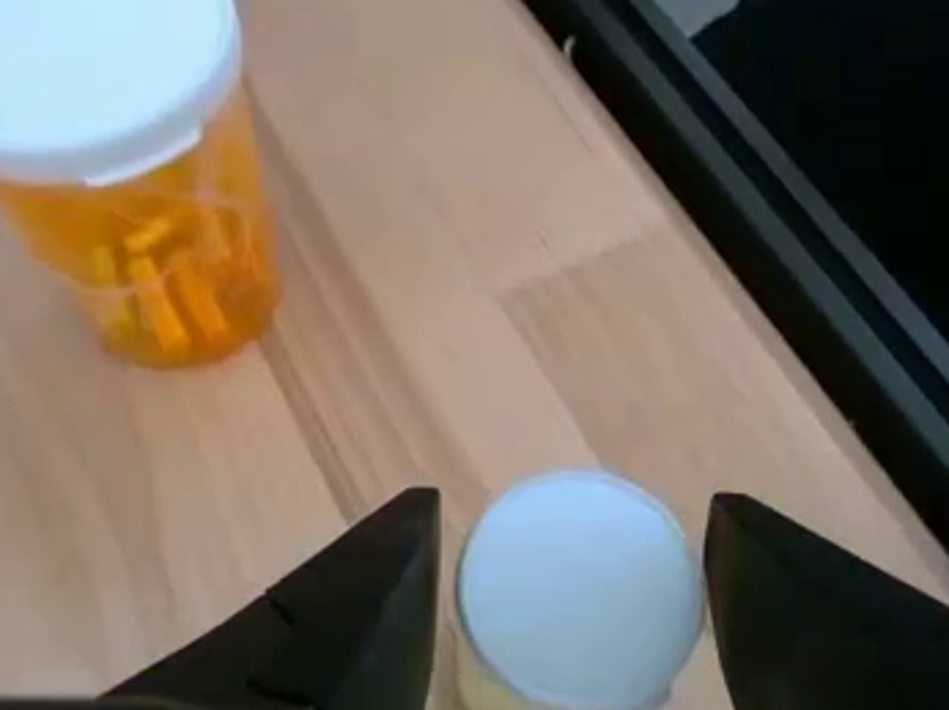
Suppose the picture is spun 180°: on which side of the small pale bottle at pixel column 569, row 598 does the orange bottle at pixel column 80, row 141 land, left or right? Right.
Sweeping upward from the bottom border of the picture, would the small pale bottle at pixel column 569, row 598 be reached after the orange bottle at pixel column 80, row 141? No.
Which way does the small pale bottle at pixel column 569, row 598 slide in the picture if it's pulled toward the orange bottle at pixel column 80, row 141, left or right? Left.
